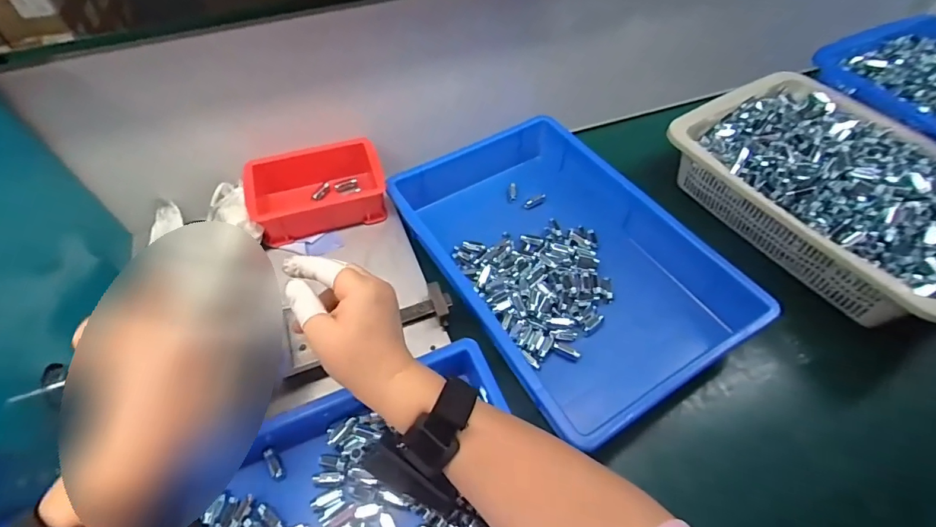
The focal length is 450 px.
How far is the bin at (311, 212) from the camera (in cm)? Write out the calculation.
Endpoints: (246, 208), (384, 174)
Actual span: about 16.9 cm
Span in pixels = sqrt((384 - 246)^2 + (208 - 174)^2) = 142 px
Distance from the camera = focal length * actual span / span in pixels = 450 * 16.9 / 142 = 53.6 cm
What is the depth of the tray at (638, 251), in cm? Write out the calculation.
Endpoints: (497, 134), (680, 387)
Actual span: about 34.6 cm
Span in pixels = sqrt((680 - 497)^2 + (387 - 134)^2) = 312 px
Distance from the camera = focal length * actual span / span in pixels = 450 * 34.6 / 312 = 49.9 cm
